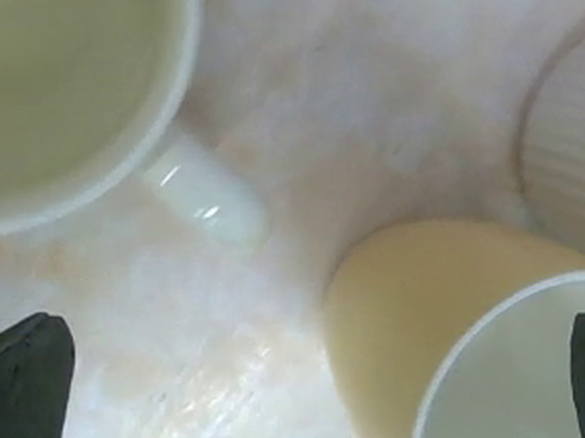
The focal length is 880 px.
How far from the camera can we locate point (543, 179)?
0.280m

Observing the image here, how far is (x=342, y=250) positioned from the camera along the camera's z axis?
11.33 inches

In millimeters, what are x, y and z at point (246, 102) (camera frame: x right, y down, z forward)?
(-14, -36, 269)

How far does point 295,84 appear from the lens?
272 millimetres

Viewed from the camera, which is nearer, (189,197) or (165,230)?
(189,197)

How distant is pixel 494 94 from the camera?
0.290m

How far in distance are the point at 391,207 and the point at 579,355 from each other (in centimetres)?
15.0

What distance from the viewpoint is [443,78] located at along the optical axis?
28.4 cm

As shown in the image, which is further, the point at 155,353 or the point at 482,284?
the point at 155,353

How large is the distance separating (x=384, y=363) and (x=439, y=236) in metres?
0.048

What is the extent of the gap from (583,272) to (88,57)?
0.487 ft

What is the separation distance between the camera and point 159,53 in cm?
18.8

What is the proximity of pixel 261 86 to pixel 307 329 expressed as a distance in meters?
0.082

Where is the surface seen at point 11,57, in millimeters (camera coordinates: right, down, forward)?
(-79, -45, 248)

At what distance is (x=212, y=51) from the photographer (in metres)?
0.263

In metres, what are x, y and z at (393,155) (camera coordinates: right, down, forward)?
(0.033, -0.021, 0.285)

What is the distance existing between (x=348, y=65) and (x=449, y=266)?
0.279ft

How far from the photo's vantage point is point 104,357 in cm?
27.5

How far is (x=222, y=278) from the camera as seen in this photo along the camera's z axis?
279mm

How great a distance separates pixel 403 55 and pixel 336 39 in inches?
0.91

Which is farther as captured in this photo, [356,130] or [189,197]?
[356,130]
